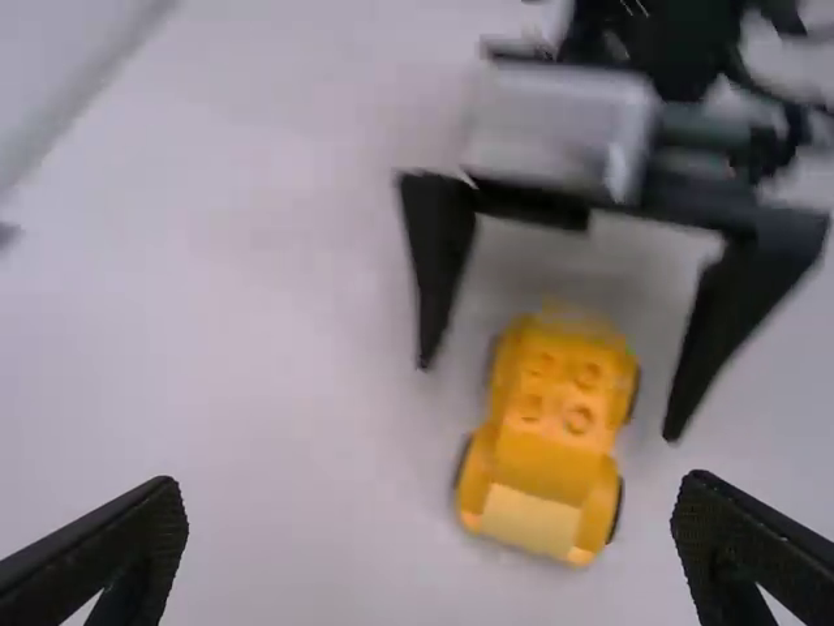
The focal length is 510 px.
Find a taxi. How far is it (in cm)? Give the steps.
Location: (547, 445)
Opposite edges: (522, 547), (586, 323)
Span in the image = √((586 - 522)² + (547 - 323)²) = 233 px
True span ≈ 8.3 cm
Depth = focal length · true span / span in the image = 510 · 8.3 / 233 = 18.2 cm
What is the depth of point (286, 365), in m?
0.24
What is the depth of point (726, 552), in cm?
7.9
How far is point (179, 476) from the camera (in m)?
0.22
